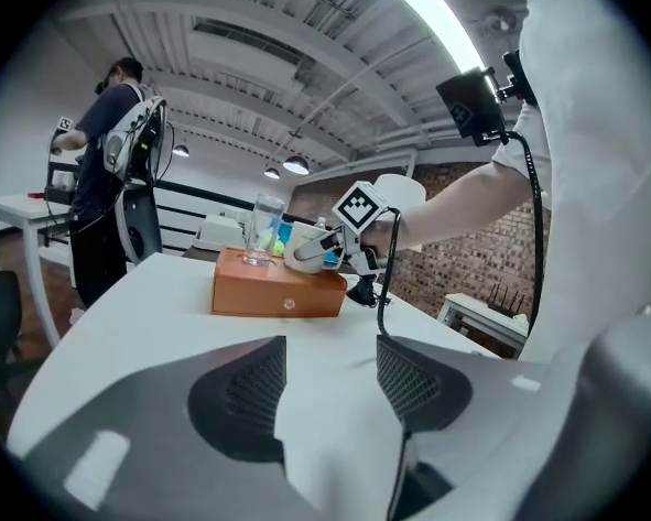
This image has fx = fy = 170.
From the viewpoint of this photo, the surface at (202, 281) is thirty centimetres away.
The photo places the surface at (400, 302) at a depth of fifty-eight centimetres.
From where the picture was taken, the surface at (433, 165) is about two hundred three centimetres away.
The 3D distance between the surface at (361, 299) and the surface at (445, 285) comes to one hundred ninety-one centimetres.
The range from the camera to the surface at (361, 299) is forty-seven centimetres.
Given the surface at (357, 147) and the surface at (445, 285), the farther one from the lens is the surface at (357, 147).
